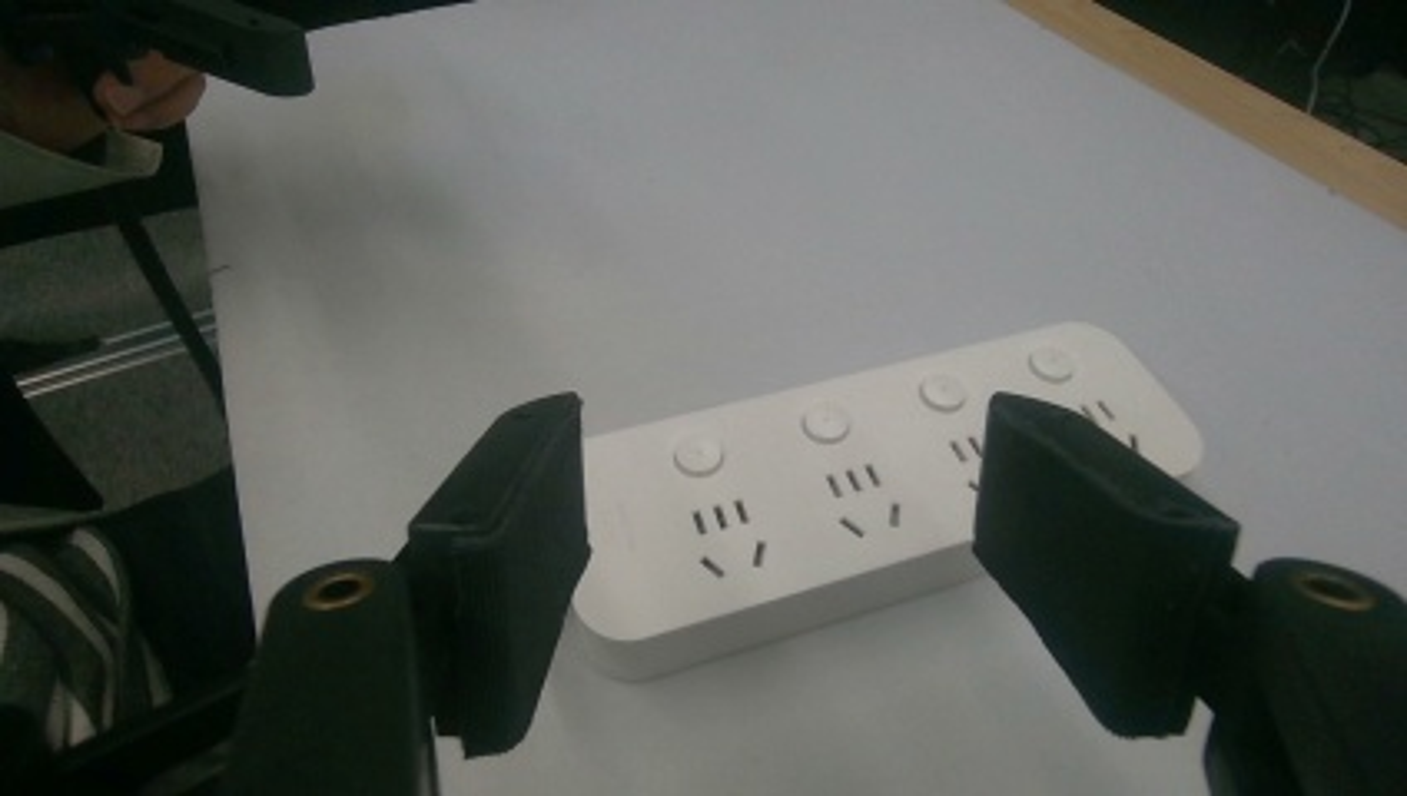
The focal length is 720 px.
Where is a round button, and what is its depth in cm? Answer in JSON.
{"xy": [940, 389], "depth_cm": 24.1}
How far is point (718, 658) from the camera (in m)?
0.218
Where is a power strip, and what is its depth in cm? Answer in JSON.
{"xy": [784, 505], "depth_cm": 21.5}
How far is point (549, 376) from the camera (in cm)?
28.5
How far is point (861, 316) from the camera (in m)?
0.309
